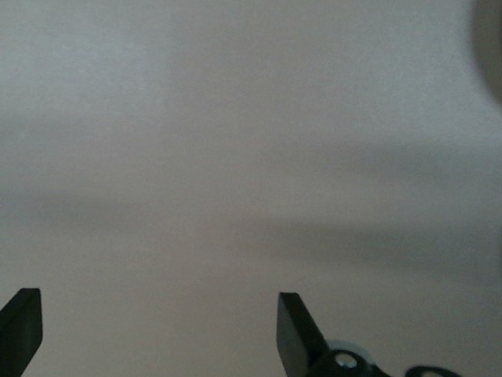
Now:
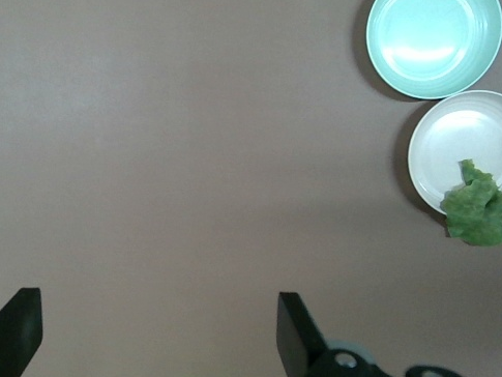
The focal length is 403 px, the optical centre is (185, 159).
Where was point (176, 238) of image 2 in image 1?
[123, 302]
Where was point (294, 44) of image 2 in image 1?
[362, 8]
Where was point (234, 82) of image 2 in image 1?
[246, 64]
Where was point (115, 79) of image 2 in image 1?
[52, 38]
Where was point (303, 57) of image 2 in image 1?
[375, 34]
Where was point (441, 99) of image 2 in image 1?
out of view
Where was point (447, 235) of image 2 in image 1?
out of view
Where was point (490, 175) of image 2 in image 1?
out of view
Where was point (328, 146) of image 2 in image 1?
[395, 195]
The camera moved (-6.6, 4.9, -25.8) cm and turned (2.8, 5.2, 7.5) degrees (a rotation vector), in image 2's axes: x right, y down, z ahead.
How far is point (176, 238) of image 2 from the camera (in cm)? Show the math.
In image 1: (123, 302)
Lens distortion: small
With the camera's turn undone = (123, 302) rotated by (-2.8, -5.2, -7.5) degrees = (105, 337)
Parallax in y = 337 − 238 = 99 px
Pixels from centre = 337 − 159 = 178 px
Depth = (focal length × move down − pixels from centre × move ahead) ÷ parallax = (403 × 4.9 − 178 × (-25.8)) ÷ 99 = (1974.7 − (-4592.4)) ÷ 99 = 6567.1 ÷ 99 = 66.3 cm
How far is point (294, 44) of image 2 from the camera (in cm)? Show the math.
In image 1: (362, 8)
Lens distortion: small
With the camera's turn undone = (362, 8) rotated by (-2.8, -5.2, -7.5) degrees = (299, 16)
Parallax in y = 16 − 44 = -28 px
Pixels from centre = 16 − 159 = -143 px
Depth = (focal length × move down − pixels from centre × move ahead) ÷ parallax = (403 × 4.9 − (-143) × (-25.8)) ÷ (-28) = (1974.7 − 3689.4) ÷ (-28) = -1714.7 ÷ (-28) = 61.2 cm
